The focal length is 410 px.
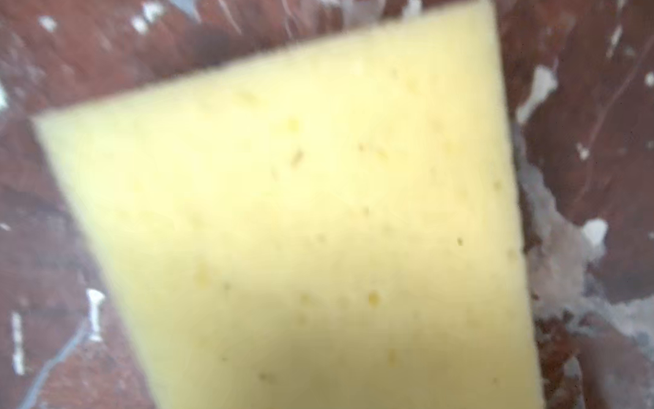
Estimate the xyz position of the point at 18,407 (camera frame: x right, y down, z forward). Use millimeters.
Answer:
(-74, 47, 115)

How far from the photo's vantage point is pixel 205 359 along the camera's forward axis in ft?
0.247

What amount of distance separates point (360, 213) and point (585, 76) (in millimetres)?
50

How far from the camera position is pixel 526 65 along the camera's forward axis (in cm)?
7.5

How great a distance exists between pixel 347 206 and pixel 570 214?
0.157 feet

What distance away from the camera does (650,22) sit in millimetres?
68

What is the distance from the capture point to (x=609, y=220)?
7.5 centimetres

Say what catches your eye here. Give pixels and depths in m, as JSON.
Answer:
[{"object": "pale yellow sponge", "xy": [324, 272], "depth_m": 0.068}]

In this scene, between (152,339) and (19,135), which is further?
(19,135)

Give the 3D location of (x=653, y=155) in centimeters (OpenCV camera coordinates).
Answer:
(6.4, -1.0, 7.1)

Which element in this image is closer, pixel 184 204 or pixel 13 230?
pixel 184 204

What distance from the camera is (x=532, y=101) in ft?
0.247

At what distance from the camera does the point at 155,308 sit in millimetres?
75

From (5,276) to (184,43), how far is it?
65 mm

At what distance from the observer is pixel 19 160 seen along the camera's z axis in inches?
3.99

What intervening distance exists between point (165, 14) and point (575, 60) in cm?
7.7

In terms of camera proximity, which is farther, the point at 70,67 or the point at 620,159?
the point at 70,67

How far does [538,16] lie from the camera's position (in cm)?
7.3
